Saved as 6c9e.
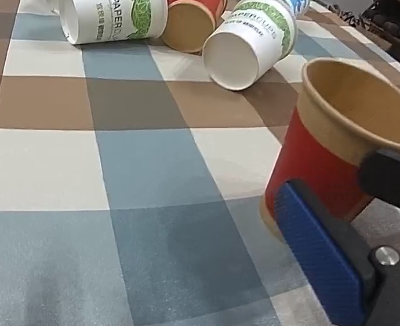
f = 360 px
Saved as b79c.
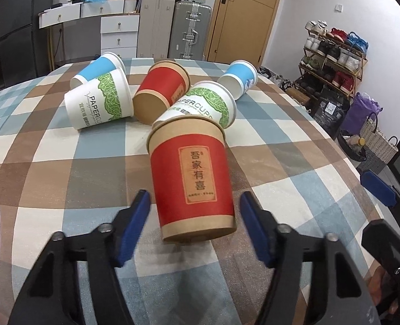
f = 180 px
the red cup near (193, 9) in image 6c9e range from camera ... 30.4 cm
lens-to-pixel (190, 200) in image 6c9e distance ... 20.2 cm
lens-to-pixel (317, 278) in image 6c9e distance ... 9.6 cm
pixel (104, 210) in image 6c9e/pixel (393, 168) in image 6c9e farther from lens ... pixel (104, 210) in image 6c9e
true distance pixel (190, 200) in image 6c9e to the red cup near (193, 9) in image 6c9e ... 18.9 cm
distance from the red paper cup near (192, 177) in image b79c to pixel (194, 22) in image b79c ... 169.6 cm
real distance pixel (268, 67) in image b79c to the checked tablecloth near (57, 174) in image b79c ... 290.7 cm
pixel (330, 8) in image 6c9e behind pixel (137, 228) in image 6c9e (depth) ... 196.9 cm
